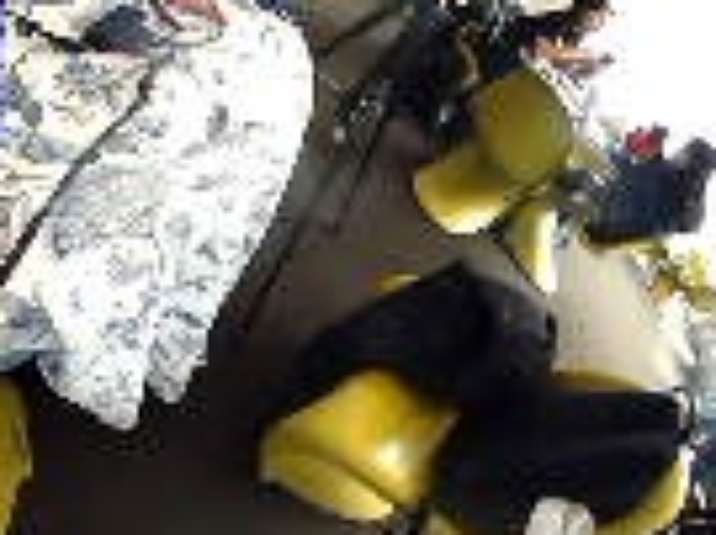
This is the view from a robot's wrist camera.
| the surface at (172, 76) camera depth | 393 mm |
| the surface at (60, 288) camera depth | 233 mm |
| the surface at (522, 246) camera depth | 1995 mm |
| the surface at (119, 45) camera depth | 373 mm |
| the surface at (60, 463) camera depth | 730 mm |
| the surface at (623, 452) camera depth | 533 mm |
